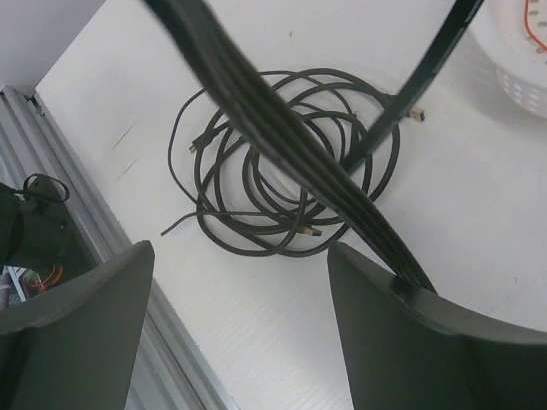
From the camera's view, to catch the metal rail at (170, 347) before it topples sideways into the ribbon at (260, 127), put the support on its right or left side?
A. right
B. left
Answer: A.
Starting from the middle of the photo, should the arm slide right or left to avoid the metal rail at (170, 347)?
A. left
B. right
Answer: B.
